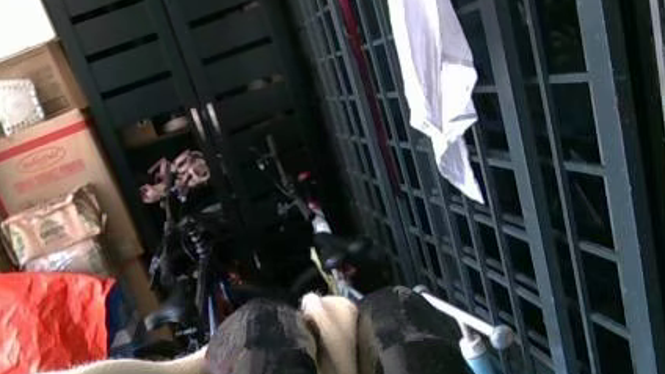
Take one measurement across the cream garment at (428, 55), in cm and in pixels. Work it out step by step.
Actual size ≈ 10.7 cm
Edges: (400, 63), (468, 44)
Apparent size = √((468 - 400)² + (63 - 44)²) = 71 px
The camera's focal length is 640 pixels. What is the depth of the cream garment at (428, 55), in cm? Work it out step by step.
Distance from the camera = focal length · actual size / apparent size = 640 · 10.7 / 71 = 96.5 cm
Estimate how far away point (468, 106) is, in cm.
110.6
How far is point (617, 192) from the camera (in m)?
0.902
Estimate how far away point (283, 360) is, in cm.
7.5
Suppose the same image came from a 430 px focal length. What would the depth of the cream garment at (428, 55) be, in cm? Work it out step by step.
Distance from the camera = focal length · actual size / apparent size = 430 · 10.7 / 71 = 64.8 cm
